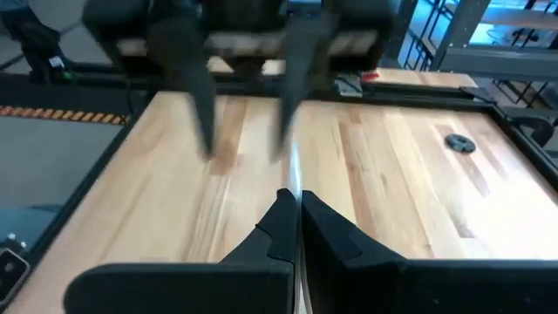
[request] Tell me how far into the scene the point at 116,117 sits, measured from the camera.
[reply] around 71.3in
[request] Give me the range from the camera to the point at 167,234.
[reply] around 14.3in
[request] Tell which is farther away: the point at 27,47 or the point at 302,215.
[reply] the point at 27,47
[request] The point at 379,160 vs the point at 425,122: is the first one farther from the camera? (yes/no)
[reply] no
